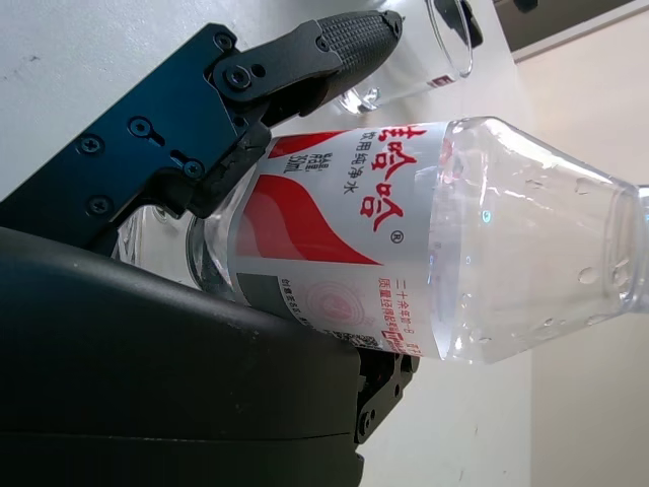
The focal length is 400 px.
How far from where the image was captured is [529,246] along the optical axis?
7.8 centimetres

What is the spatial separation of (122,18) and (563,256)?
197mm

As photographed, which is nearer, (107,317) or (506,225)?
(107,317)

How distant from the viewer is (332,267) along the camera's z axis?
0.275 feet

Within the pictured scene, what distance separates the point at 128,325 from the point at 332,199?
0.046m

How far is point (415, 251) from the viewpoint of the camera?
0.076 m

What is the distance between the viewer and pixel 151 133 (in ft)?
0.234

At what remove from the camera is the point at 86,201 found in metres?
0.065

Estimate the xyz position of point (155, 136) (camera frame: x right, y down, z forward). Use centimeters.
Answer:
(-3.2, -2.0, 7.2)

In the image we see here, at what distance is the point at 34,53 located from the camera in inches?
5.80

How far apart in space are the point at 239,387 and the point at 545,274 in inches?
2.42

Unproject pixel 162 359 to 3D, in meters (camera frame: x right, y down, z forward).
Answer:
(-0.024, 0.016, 0.056)

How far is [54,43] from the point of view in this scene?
0.153 m

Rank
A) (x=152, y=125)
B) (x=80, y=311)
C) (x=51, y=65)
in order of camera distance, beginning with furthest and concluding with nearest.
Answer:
(x=51, y=65)
(x=152, y=125)
(x=80, y=311)

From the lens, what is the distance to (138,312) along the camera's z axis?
5.5 cm

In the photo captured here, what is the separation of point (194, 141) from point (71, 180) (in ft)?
0.070

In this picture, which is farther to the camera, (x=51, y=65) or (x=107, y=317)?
(x=51, y=65)

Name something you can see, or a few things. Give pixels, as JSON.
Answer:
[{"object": "bottle", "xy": [425, 245]}]
